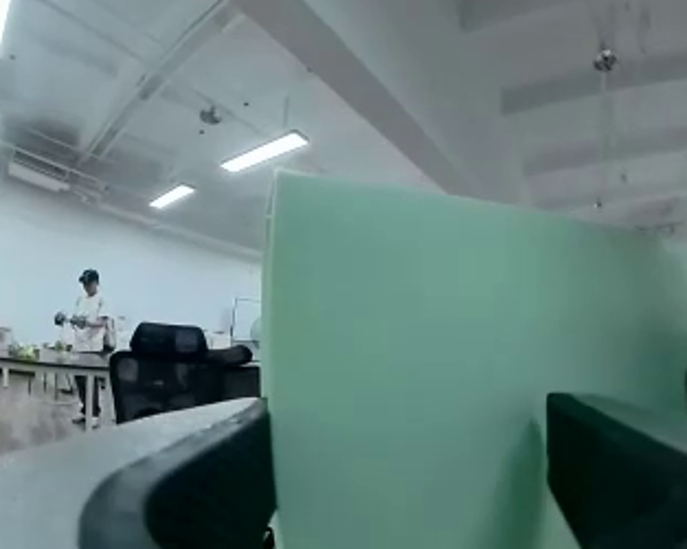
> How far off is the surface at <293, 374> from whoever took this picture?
9.8 centimetres.
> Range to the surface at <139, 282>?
574.5 centimetres.
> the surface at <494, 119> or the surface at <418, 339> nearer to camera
The surface at <418, 339>.
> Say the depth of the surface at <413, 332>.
10.2 centimetres.
